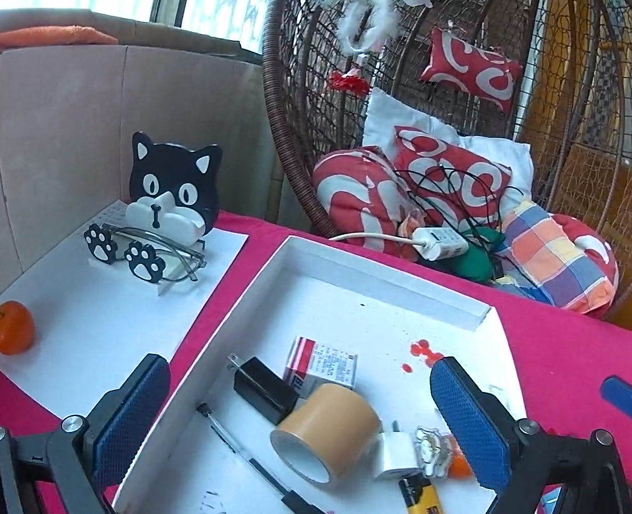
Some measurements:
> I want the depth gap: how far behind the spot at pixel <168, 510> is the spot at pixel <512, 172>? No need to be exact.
64 centimeters
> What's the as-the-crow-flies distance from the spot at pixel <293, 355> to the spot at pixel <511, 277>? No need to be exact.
57 centimeters
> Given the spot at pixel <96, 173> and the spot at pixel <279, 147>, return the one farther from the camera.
the spot at pixel <279, 147>
